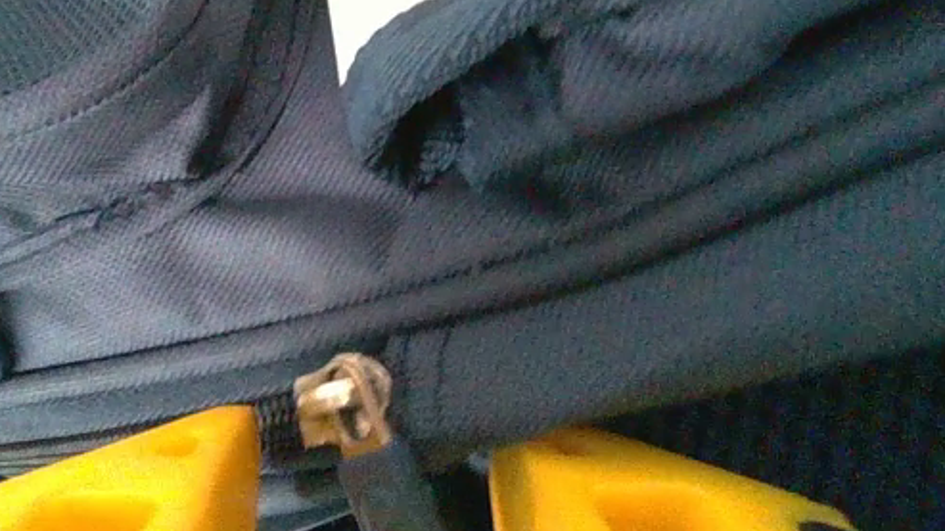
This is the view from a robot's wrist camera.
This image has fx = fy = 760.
> What's the lateral misalignment of the metal zip slider located at (342, 399) relative to the jaws? I need it in mm. Return JSON. Positive means right.
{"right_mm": -4}
